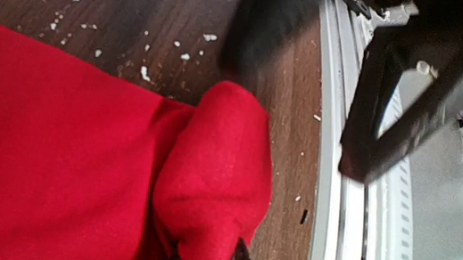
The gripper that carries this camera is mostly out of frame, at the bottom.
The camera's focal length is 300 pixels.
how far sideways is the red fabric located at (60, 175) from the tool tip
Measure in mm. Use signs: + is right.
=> -45
